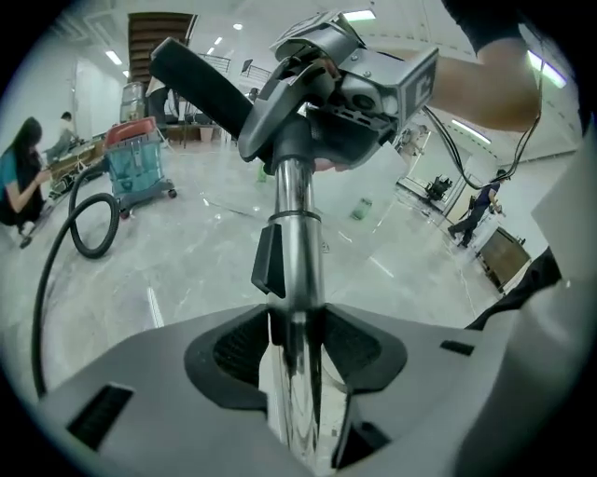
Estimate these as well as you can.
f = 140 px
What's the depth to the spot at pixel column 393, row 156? about 0.784m
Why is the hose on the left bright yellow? The hose on the left is actually black, not bright yellow.
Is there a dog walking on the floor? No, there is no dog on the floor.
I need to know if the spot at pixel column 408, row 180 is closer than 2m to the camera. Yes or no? no
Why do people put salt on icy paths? Salt lowers the freezing point of water, which helps melt the ice.
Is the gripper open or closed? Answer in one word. Closed
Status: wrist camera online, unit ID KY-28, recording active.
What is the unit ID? The unit ID is KY-28.
